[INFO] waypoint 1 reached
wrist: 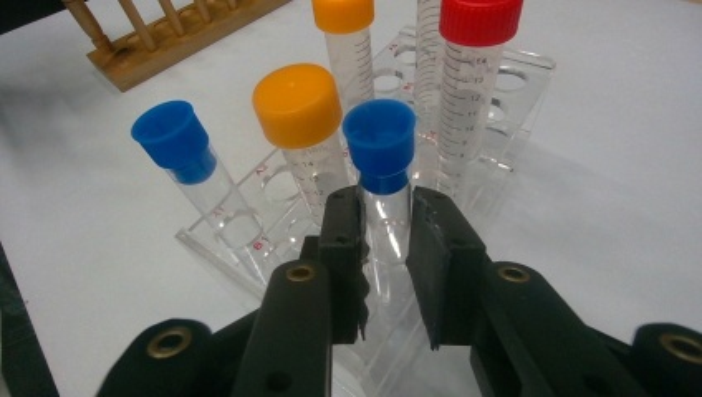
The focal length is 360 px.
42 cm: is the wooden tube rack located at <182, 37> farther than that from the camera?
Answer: no
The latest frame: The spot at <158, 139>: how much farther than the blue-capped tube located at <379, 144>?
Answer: Approximately 2.2 cm.
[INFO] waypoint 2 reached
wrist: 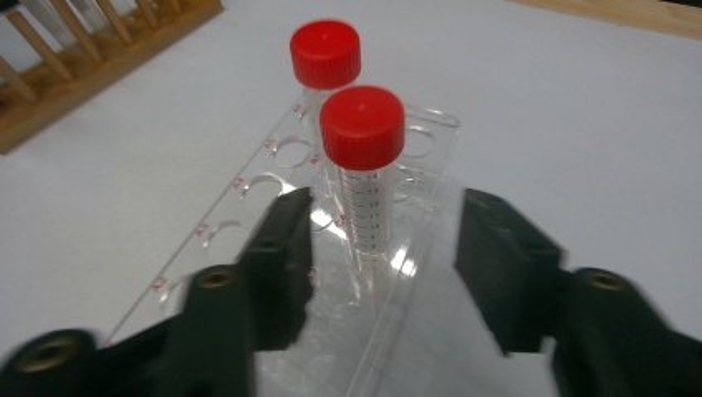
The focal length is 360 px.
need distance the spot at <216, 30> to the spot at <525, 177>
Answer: I'd say 31.9 cm.
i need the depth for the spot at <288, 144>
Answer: Approximately 16.2 cm.
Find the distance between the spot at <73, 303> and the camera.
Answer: 19.9 cm or so.
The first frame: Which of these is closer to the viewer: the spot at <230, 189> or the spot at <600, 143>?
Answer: The spot at <230, 189> is nearer the lens.
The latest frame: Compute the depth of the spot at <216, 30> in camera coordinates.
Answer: Maybe 35.9 cm.
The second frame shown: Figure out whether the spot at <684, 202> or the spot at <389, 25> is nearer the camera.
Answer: The spot at <684, 202>.
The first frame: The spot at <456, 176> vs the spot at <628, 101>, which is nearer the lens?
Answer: The spot at <456, 176> is closer to the camera.
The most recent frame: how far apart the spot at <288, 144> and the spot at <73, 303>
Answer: Straight line: 15.6 cm.
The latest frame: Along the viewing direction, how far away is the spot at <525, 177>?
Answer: It's about 22.4 cm away.
